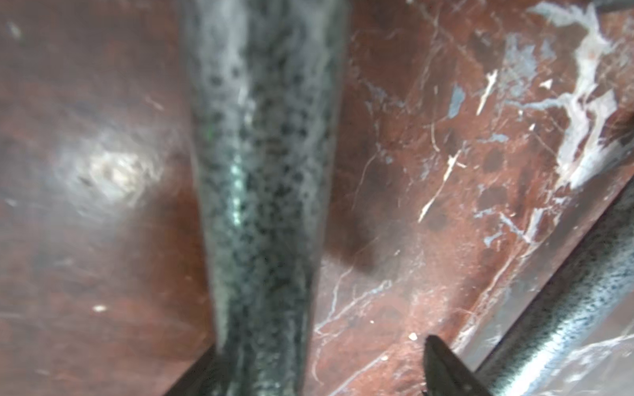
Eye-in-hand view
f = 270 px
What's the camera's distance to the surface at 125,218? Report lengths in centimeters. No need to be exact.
7 centimeters
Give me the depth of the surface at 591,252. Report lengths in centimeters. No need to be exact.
11 centimeters
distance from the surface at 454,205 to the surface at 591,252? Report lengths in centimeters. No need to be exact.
7 centimeters
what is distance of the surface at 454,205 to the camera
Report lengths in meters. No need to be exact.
0.10 meters
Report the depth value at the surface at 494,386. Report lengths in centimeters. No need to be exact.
12 centimeters
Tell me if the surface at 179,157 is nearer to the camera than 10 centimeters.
yep
